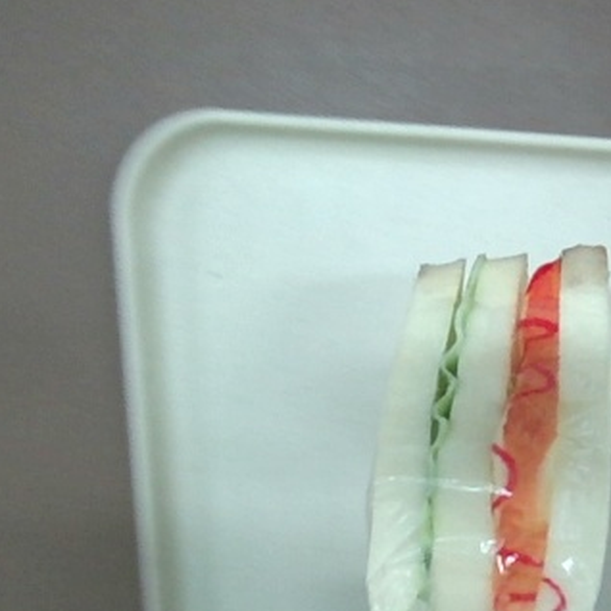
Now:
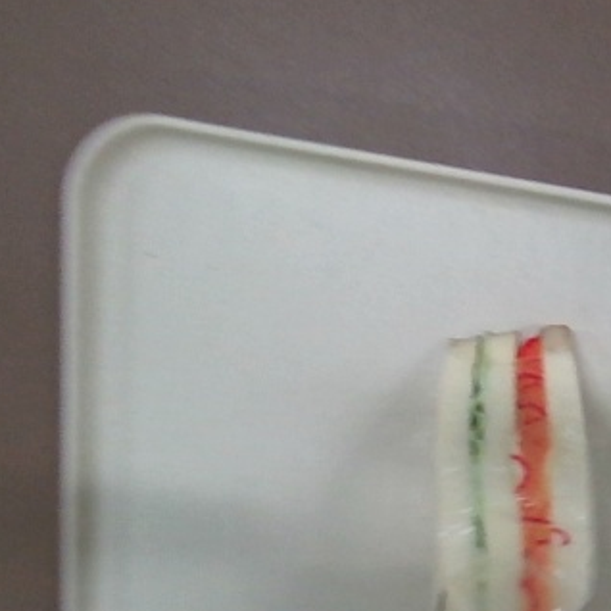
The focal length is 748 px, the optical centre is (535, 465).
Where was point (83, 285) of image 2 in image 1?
[143, 315]
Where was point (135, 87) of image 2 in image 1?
[182, 81]
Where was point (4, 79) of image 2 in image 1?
[36, 90]
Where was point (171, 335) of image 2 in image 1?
[246, 362]
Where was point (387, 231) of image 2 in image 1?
[482, 219]
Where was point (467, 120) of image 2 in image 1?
[567, 78]
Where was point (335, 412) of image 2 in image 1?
hidden
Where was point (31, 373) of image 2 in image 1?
[94, 420]
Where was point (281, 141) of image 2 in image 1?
[354, 126]
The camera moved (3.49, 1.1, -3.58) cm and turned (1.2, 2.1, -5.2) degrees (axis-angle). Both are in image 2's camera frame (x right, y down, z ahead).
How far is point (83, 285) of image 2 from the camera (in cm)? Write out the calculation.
In image 1: (143, 315)
Lens distortion: small
Corrected for the turn = (143, 315) rotated by (-1.2, -2.1, 5.2) degrees = (124, 292)
Shift in x = 124 - 83 = 41 px
Pixels from centre = 124 - 535 = -411 px
Depth = (focal length * move right - pixels from centre * move ahead) / shift = (748 * 3.49 - (-411) * (-3.58)) / 41 = (2610.52 - 1471.38) / 41 = 1139.14 / 41 = 27.8 cm
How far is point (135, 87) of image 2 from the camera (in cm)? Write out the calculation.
In image 1: (182, 81)
Lens distortion: small
Corrected for the turn = (182, 81) rotated by (-1.2, -2.1, 5.2) degrees = (188, 62)
Shift in x = 188 - 135 = 53 px
Pixels from centre = 188 - 535 = -347 px
Depth = (focal length * move right - pixels from centre * move ahead) / shift = (748 * 3.49 - (-347) * (-3.58)) / 53 = (2610.52 - 1242.26) / 53 = 1368.26 / 53 = 25.8 cm
